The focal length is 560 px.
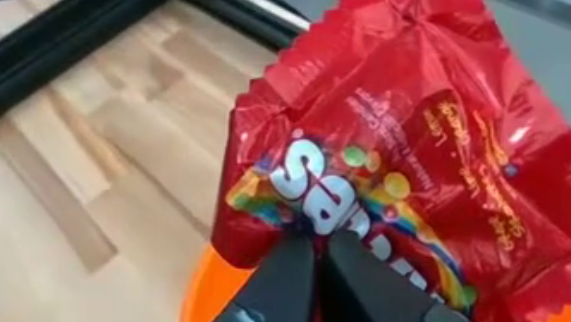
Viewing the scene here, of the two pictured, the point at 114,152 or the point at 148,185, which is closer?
the point at 148,185

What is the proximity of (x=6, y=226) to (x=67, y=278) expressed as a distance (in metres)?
0.077

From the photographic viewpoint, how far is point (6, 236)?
0.382 meters

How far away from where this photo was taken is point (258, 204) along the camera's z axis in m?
0.108

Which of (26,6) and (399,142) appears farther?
(26,6)

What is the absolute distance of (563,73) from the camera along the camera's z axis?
1482 millimetres

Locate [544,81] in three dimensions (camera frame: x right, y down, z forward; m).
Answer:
(0.677, -0.207, 1.479)

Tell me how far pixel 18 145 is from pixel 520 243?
1.386 feet

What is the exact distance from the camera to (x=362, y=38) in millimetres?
117

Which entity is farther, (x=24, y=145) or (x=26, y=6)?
(x=26, y=6)

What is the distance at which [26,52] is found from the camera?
50.5cm

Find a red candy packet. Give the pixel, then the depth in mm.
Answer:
[430,195], 109 mm

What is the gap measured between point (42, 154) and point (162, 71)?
11.5 centimetres

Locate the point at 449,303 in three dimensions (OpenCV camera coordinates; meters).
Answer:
(0.032, 0.028, 0.109)

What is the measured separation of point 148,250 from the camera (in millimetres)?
349

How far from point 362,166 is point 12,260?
1.088ft

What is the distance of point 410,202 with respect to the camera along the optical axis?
4.29 inches

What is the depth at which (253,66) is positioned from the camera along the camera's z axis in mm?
438
